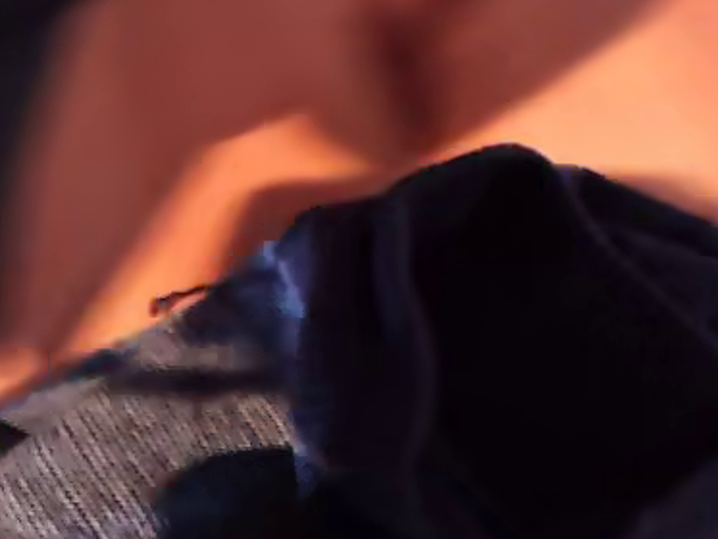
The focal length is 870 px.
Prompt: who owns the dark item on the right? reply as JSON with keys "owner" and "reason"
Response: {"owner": null, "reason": "can't tell who owns it from a photo"}

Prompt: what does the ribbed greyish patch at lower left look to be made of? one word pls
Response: Fabric

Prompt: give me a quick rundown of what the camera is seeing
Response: A close-up of rumpled, very dark material on the right, next to a lighter ribbed patch at lower left. Behind it is a blurry orange background with reddish-brown shadows across it. The lighting is uneven, so much of the dark area shows little detail.

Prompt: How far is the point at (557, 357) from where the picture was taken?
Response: 10.4cm

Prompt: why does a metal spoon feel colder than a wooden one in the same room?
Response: Metal conducts heat away from your hand faster than wood does, even though both are at the same temperature.

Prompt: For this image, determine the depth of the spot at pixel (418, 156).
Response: 15.1cm

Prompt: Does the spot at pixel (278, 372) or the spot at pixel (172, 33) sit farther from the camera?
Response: the spot at pixel (172, 33)

